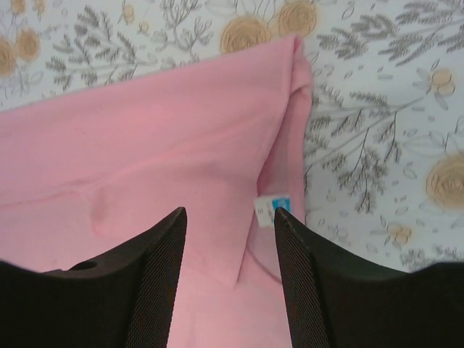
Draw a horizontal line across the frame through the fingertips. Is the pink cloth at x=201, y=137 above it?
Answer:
Yep
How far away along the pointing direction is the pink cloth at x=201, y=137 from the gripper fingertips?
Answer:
100 mm
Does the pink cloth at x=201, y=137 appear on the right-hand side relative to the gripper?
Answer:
Nope
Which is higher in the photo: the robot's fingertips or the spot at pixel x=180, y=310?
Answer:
The robot's fingertips
